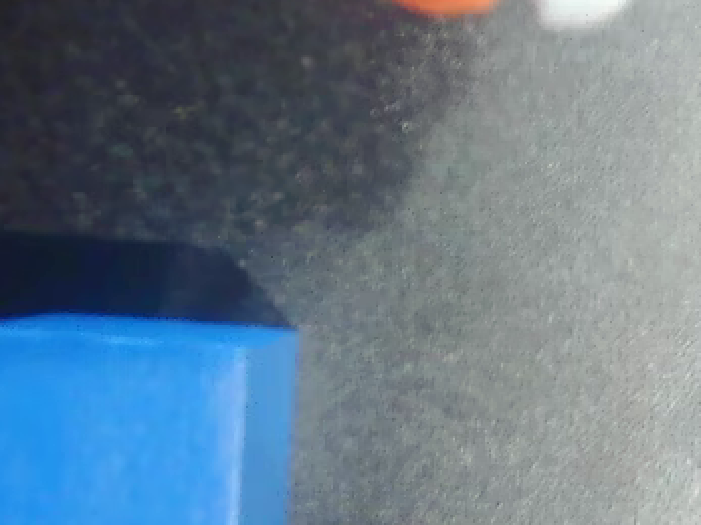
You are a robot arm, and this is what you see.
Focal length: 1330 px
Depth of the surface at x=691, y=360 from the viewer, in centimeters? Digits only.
15.9
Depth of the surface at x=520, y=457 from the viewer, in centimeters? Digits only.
16.2
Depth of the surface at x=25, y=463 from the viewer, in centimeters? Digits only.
14.3
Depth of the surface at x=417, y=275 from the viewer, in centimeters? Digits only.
16.5
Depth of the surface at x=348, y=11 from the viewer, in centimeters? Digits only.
17.0
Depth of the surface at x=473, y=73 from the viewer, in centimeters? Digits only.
16.6
